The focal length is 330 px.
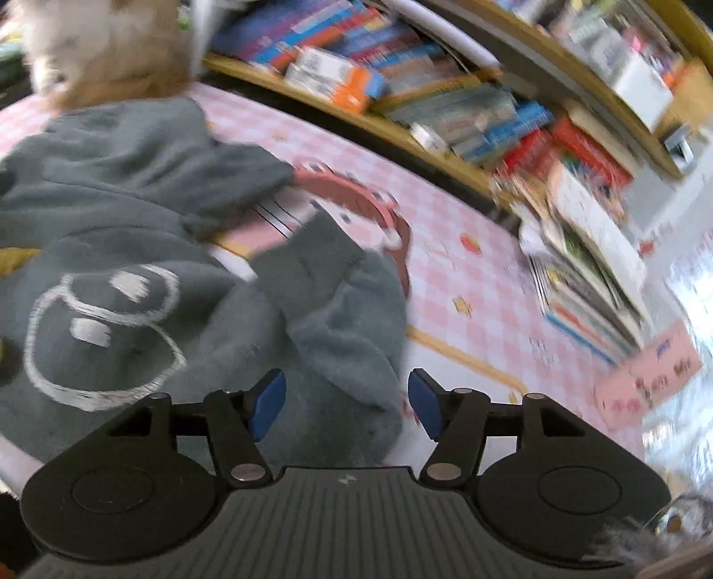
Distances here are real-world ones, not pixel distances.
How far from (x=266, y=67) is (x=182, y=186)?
16.80 inches

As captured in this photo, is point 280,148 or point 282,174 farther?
point 280,148

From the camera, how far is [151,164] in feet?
0.85

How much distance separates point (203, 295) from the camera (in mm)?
196

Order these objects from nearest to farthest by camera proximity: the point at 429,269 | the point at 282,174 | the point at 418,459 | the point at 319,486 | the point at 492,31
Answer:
the point at 319,486
the point at 418,459
the point at 282,174
the point at 429,269
the point at 492,31

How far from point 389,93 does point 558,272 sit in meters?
0.42

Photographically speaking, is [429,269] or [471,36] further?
[471,36]

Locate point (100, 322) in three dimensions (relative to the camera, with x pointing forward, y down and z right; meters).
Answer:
(0.151, 0.015, -0.140)

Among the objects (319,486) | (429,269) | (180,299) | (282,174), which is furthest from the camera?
(429,269)

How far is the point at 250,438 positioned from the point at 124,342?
13.8cm

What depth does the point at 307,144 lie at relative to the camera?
0.45 meters

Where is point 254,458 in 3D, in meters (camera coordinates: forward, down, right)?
(0.061, 0.033, -0.019)

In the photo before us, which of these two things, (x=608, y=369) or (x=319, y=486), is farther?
(x=608, y=369)

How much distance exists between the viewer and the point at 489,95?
47.2 centimetres

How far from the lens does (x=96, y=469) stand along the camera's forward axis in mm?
46

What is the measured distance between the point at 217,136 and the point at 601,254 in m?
0.55

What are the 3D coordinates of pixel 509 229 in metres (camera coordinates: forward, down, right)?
(0.558, -0.126, 0.303)

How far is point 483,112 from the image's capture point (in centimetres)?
49.8

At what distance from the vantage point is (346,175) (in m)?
0.43

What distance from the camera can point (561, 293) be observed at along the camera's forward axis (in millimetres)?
401

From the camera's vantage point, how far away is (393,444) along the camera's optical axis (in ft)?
0.68

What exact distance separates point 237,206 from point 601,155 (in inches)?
25.99

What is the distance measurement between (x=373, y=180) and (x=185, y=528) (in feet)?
1.54
